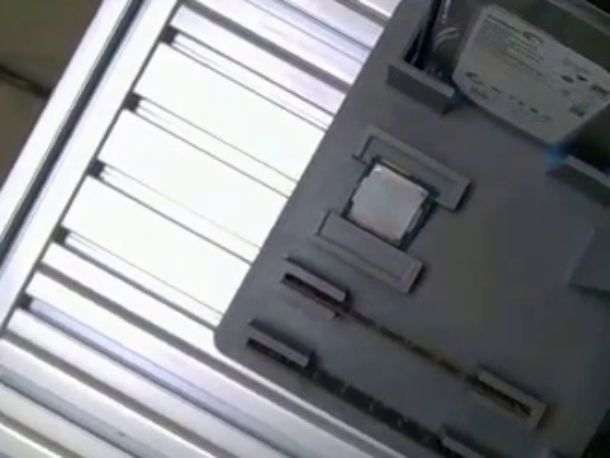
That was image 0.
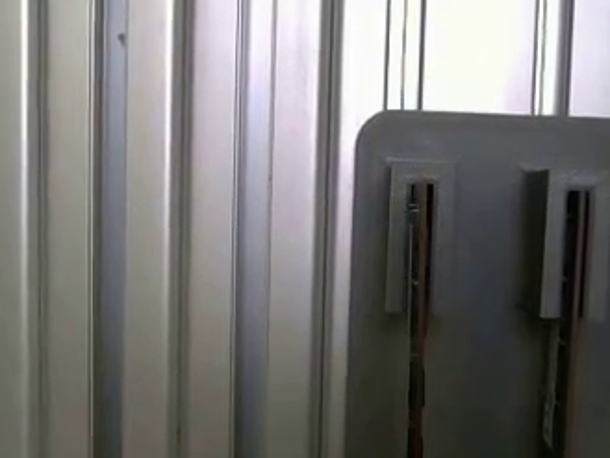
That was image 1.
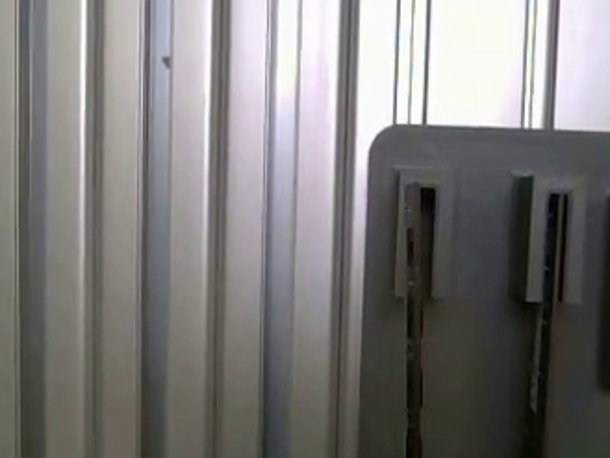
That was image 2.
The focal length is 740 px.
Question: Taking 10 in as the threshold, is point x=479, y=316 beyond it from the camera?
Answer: no

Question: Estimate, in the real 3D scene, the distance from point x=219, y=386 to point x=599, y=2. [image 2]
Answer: 6.6 in

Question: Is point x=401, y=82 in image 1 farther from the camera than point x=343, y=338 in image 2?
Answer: no

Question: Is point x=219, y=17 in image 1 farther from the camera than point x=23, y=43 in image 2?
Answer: no

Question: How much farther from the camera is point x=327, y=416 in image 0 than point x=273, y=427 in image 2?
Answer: 5.5 in

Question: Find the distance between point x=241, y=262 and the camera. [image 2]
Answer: 9.1 in

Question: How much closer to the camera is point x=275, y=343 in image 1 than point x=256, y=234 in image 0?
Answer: 7.1 in

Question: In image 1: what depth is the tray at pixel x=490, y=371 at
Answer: 7.4 in

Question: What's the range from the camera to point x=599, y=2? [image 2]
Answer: 8.6 in

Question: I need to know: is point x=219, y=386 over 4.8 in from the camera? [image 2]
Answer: yes

